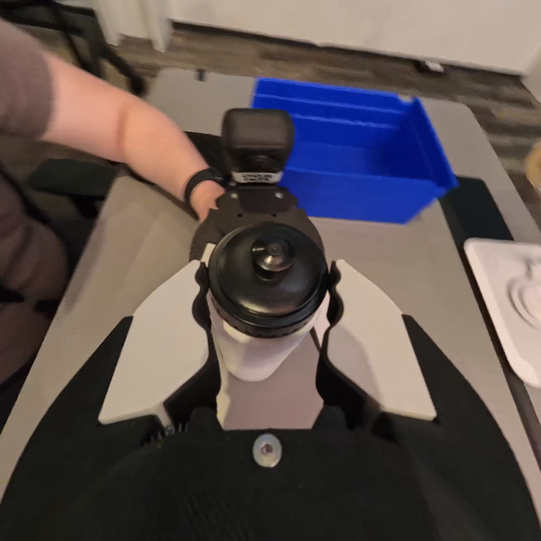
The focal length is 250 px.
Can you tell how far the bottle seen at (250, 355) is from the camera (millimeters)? 162 mm
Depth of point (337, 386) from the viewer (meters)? 0.069 m
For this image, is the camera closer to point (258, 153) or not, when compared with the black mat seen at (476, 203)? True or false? True
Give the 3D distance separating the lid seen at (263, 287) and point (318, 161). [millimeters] 437 mm
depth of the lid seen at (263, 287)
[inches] 4.7 in
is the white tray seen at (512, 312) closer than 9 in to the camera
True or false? False
